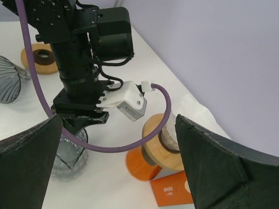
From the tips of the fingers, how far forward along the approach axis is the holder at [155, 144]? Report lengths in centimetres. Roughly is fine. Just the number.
8

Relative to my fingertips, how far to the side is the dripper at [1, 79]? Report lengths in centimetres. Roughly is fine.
left 29

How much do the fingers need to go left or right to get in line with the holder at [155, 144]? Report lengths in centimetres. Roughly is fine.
right 6

